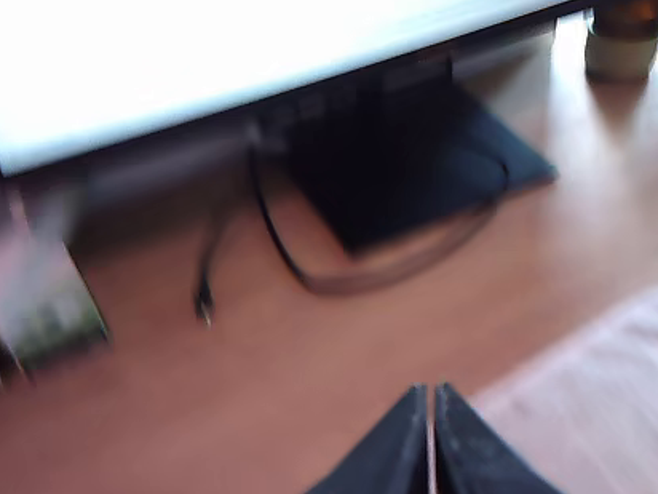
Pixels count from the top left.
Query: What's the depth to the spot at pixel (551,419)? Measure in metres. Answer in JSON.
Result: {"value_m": 0.389}
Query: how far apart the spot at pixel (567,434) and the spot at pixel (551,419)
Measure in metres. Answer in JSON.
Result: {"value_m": 0.012}
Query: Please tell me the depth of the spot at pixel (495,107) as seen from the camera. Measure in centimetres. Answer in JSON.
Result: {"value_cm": 62.1}
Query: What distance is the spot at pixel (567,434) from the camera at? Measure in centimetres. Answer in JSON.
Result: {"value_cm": 38.2}
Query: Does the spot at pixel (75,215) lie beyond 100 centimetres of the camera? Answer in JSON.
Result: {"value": false}
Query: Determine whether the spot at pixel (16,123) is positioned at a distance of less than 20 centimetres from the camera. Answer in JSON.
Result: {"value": false}
